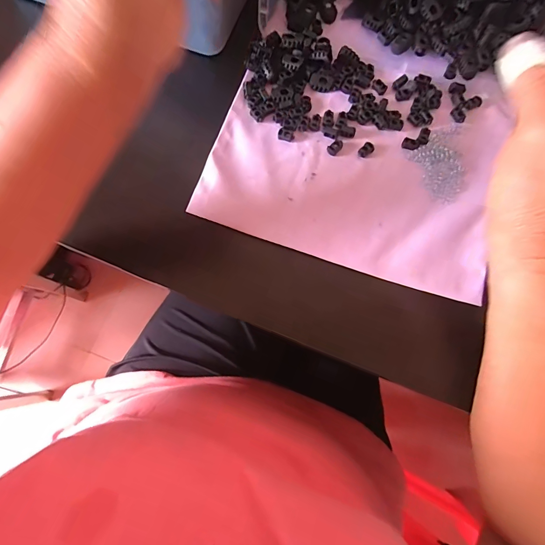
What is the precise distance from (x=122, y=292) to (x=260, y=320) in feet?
2.672

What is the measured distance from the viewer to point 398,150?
12.87 inches

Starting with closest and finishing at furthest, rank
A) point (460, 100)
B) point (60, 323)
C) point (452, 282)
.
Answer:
1. point (452, 282)
2. point (460, 100)
3. point (60, 323)

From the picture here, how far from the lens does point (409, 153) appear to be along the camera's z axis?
327 millimetres

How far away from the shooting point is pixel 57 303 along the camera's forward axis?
3.333 feet

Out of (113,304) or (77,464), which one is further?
(113,304)

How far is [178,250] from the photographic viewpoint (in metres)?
0.365

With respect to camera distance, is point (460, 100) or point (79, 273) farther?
point (79, 273)

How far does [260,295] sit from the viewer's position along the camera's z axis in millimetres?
401

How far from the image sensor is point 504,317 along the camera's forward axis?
0.227 meters

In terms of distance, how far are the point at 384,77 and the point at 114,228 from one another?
0.976ft

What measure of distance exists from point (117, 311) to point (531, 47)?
109.8cm

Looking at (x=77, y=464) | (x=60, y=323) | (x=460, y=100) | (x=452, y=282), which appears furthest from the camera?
(x=60, y=323)

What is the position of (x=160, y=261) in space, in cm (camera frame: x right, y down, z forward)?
(-11.4, -1.2, 35.8)

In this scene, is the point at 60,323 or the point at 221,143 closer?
the point at 221,143

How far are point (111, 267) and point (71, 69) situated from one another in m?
0.981

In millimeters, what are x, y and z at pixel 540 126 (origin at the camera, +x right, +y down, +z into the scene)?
(137, -74, 179)

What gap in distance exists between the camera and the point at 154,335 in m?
0.415

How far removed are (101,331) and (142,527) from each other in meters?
0.979

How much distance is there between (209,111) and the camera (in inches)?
13.96

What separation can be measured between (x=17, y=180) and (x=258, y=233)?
0.553 ft

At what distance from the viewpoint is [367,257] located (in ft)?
1.001

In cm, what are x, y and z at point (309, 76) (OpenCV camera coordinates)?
(3.6, -19.1, 34.1)
